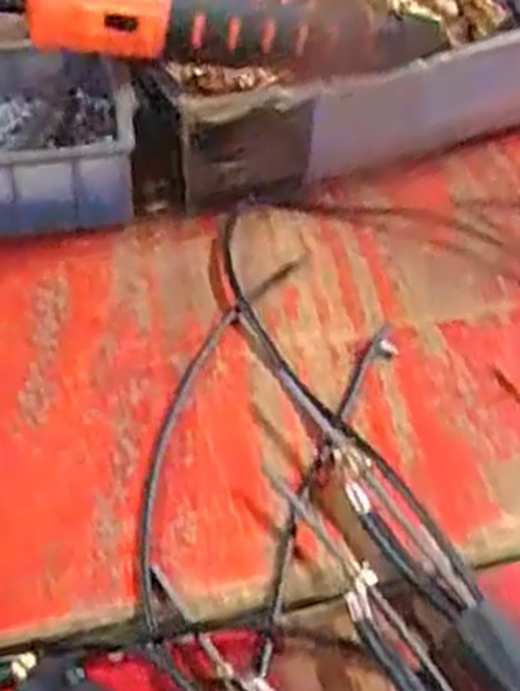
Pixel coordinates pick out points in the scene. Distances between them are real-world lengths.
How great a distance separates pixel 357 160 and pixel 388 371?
12.4cm

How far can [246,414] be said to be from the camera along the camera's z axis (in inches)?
16.32

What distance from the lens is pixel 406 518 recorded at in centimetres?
37.4

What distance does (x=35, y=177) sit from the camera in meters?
0.452

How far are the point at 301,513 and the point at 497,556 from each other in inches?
2.91

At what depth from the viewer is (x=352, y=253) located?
474mm

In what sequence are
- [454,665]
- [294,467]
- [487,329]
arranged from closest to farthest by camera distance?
[454,665]
[294,467]
[487,329]

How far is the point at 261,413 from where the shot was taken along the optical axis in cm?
41.5

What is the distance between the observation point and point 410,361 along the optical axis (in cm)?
43.2

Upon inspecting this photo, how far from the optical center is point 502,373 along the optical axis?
1.415ft

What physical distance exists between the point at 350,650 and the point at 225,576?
0.171ft

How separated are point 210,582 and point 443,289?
18.1cm

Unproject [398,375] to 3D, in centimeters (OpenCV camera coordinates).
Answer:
(5.9, 1.3, 42.7)

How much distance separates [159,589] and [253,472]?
0.060 meters

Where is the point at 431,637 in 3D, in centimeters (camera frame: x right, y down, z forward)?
(5.9, 10.1, 35.0)

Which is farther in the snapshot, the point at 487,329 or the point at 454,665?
the point at 487,329

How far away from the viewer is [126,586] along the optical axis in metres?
0.364

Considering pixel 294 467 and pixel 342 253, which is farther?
pixel 342 253

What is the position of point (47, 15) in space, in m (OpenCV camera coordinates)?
(-0.097, -0.150, 0.449)

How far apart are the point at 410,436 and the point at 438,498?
31 millimetres

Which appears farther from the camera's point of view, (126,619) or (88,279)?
(88,279)

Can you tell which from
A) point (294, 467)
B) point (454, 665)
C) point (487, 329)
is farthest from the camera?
point (487, 329)

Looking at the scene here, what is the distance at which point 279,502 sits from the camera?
386 millimetres
